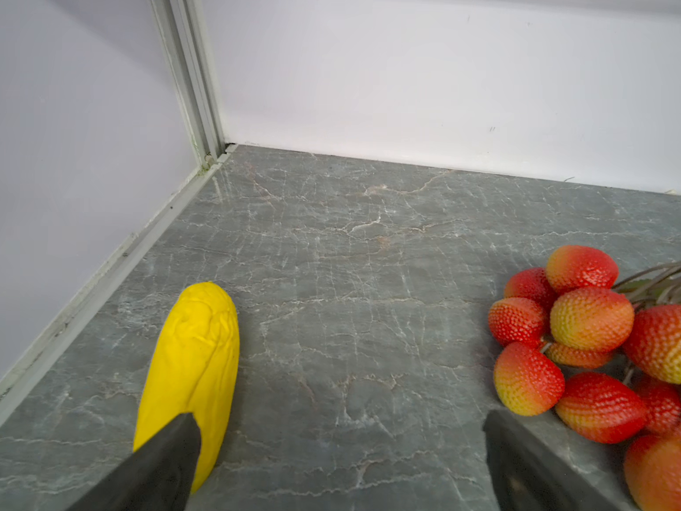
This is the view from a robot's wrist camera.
teleop check: sideways distance from claw to the glossy red-to-orange mango-shaped fruit at (676, 484) in cm? Tell me briefly.
17.3 cm right.
Along the tool's pointing axis, how far past the tip is the glossy red-to-orange mango-shaped fruit at (676, 484) in cm? Tell me briefly.
2.3 cm in the pointing direction.
